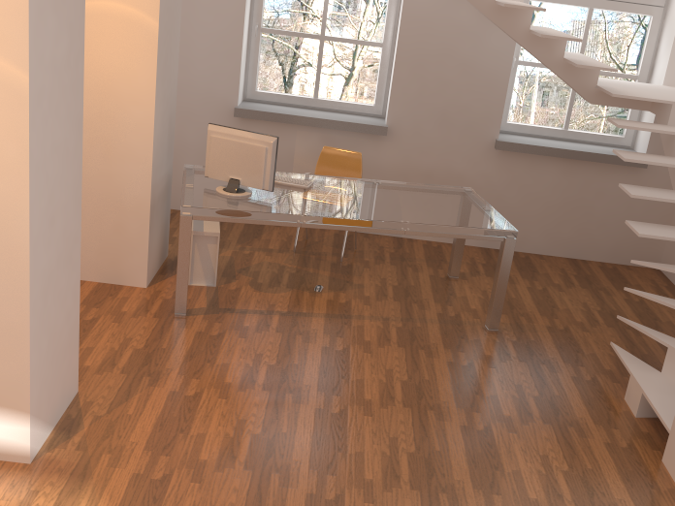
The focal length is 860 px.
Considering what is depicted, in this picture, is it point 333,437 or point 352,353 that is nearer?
point 333,437

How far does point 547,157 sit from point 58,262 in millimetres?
4856

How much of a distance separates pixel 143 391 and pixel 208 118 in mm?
3485

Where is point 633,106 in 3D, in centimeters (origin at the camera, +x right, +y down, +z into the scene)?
(232, -115, 675)

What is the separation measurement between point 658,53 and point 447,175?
212 cm

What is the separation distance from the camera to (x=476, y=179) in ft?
25.1

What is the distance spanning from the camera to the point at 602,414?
5031 mm

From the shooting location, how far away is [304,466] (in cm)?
415

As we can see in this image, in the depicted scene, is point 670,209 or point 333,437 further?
point 670,209

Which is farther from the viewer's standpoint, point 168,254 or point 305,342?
point 168,254

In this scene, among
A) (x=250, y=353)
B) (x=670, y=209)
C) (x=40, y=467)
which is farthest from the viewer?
(x=670, y=209)

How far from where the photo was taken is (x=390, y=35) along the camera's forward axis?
7.61 m

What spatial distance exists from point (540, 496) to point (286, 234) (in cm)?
393

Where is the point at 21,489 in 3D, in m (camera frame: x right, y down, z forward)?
(-1.37, 1.03, 3.73)

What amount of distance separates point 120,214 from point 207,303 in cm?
84

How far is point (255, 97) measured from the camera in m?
7.82

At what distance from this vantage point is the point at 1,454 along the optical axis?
12.8 feet

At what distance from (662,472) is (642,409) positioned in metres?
0.60

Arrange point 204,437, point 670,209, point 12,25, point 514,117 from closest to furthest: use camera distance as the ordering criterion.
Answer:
1. point 12,25
2. point 204,437
3. point 670,209
4. point 514,117

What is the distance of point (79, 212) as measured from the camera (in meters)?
4.21

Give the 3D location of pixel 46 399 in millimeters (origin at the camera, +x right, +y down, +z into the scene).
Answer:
(-1367, 690, 4031)

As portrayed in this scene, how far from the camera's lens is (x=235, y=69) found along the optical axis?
741cm

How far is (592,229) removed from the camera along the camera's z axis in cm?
778
